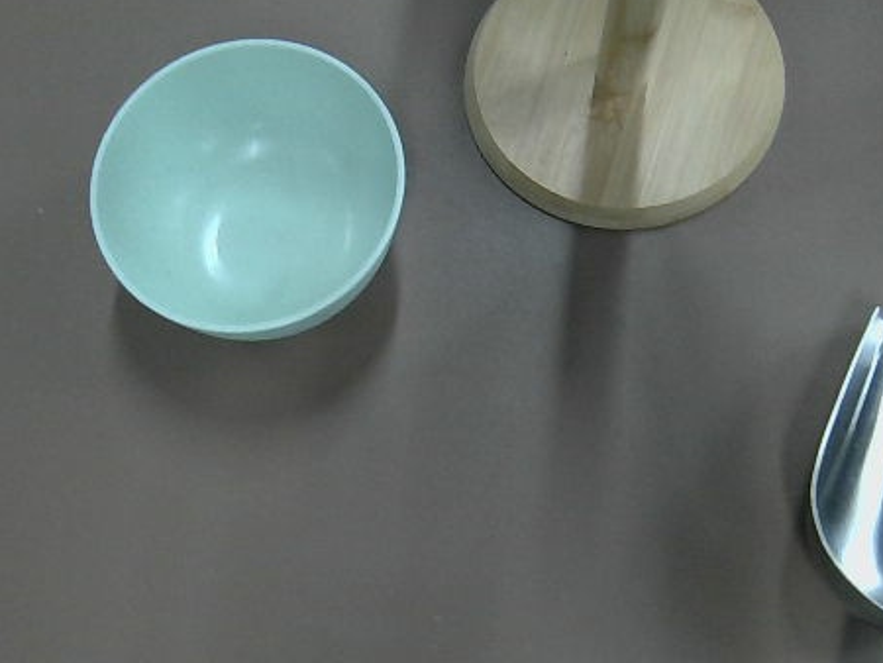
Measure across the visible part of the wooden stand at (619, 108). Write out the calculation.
True size ≈ 14.5 cm
Edges: (467, 108), (781, 108)
Apparent size = 781 − 467 = 314 px
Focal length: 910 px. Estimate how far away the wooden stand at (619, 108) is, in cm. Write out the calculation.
Distance = focal length × true size ÷ apparent size = 910 × 14.5 ÷ 314 = 42.0 cm
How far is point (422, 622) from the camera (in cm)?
39.0
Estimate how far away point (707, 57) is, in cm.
42.6
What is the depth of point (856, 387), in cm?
37.0
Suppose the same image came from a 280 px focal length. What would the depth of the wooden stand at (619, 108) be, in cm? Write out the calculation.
Distance = focal length × true size ÷ apparent size = 280 × 14.5 ÷ 314 = 12.9 cm
